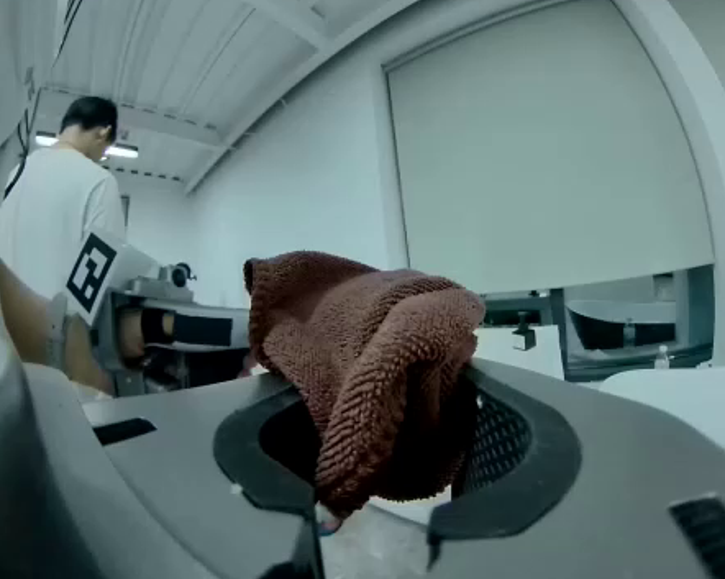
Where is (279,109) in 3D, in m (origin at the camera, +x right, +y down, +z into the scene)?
(-0.884, -1.736, 2.028)

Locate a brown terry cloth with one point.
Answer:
(363, 351)

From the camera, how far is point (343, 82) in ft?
4.852

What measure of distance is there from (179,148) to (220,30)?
2129 mm

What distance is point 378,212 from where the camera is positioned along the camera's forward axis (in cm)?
135.7

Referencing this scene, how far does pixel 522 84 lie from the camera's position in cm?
86.4

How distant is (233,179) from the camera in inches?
105.92

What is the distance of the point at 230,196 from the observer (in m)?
2.743

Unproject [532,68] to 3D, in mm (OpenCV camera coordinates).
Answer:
(897, -1157, 805)

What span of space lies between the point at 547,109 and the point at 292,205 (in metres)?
1.854

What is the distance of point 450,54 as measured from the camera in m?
1.079

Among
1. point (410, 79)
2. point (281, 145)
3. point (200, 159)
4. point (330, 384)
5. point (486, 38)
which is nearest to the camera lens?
point (330, 384)

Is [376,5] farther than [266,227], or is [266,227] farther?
[266,227]

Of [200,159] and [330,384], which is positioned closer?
[330,384]

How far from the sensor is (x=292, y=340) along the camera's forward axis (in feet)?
0.324

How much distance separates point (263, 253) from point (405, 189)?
1473mm

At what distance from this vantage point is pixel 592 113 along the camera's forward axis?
26.84 inches

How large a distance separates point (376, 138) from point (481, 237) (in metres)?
0.866
